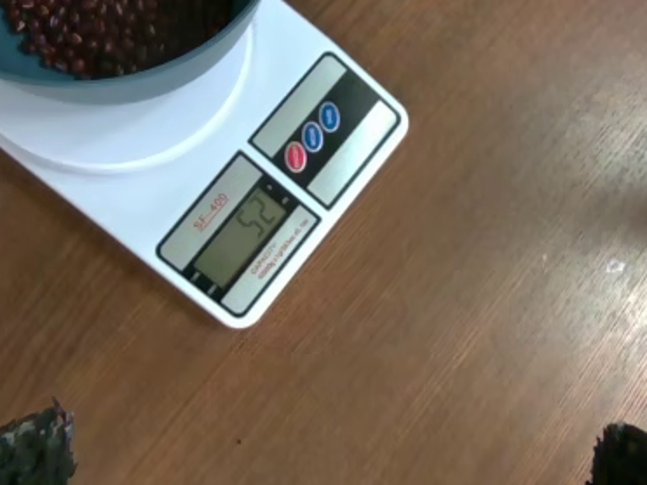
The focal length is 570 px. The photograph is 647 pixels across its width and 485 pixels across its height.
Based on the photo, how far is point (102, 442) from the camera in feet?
0.949

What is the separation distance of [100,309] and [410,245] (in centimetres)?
17.0

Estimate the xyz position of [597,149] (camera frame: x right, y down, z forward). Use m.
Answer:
(0.168, -0.057, 0.342)

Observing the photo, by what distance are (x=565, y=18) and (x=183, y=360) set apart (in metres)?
0.307

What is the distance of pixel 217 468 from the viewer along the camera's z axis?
29.4 cm

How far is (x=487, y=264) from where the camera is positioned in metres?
0.325

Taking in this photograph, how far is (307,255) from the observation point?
0.299 m

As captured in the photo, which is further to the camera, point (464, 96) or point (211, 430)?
point (464, 96)

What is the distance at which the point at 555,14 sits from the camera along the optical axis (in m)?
0.350

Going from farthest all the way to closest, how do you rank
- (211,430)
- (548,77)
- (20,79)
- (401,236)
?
(548,77), (401,236), (211,430), (20,79)

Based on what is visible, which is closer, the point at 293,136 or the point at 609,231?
the point at 293,136

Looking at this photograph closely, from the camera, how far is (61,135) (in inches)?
10.57

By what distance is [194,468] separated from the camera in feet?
0.960

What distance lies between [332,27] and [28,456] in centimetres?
29.7

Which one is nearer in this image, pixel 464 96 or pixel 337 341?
pixel 337 341

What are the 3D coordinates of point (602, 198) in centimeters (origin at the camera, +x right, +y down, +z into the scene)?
(17.0, -2.7, 33.8)

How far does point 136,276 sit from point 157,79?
0.121 metres

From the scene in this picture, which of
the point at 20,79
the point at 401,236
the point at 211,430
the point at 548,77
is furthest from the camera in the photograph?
the point at 548,77

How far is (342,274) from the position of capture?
0.314 meters

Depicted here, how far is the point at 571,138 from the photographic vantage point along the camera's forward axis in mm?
341

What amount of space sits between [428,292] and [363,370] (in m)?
0.057

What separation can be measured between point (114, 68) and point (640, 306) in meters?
0.319

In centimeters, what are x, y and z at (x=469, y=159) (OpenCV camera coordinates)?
(8.6, -4.9, 33.1)
